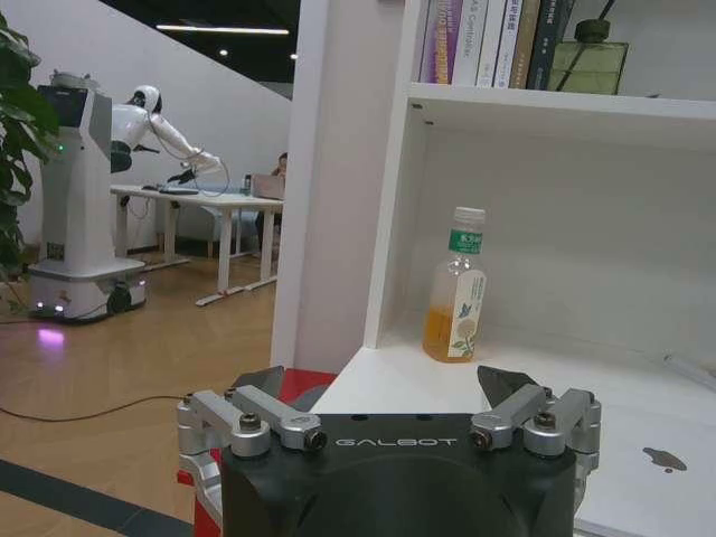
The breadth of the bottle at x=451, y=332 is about six centimetres.
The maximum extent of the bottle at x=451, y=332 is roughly twenty centimetres.
